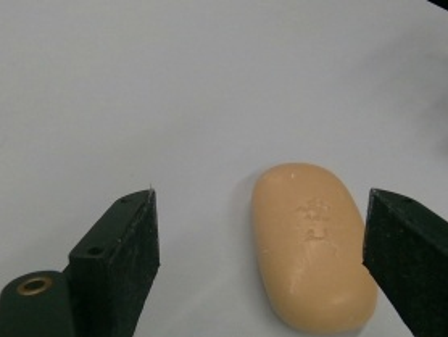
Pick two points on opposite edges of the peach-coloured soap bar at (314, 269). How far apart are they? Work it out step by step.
Physical span ~ 8.7 cm
Endpoints: (293, 163), (328, 334)
Apparent span = sqrt((328 - 293)**2 + (334 - 163)**2) = 175 px
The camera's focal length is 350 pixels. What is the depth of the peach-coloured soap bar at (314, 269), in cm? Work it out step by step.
Depth = focal length * physical span / apparent span = 350 * 8.7 / 175 = 17.4 cm
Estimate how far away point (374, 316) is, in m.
0.170
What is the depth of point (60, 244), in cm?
17.6
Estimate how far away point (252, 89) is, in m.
0.256
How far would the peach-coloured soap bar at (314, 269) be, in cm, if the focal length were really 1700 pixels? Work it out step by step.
Depth = focal length * physical span / apparent span = 1700 * 8.7 / 175 = 84.5 cm
